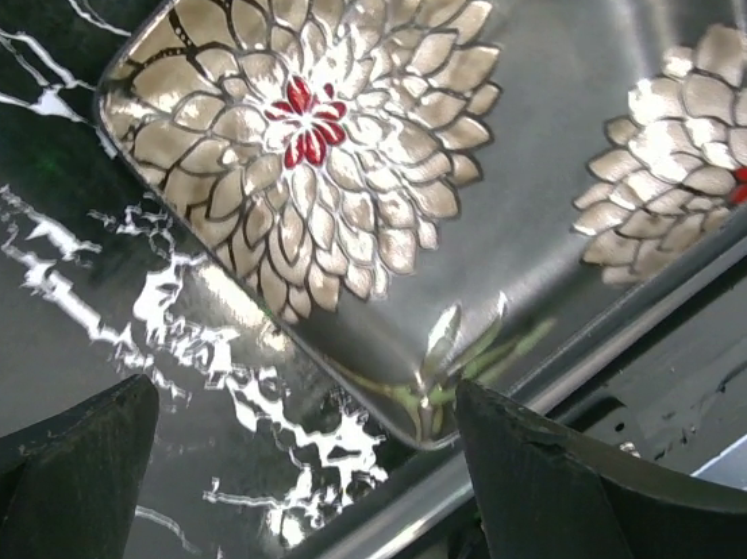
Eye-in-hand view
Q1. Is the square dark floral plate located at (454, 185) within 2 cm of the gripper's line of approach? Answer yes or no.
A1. No.

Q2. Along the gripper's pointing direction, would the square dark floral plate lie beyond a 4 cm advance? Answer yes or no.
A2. Yes.

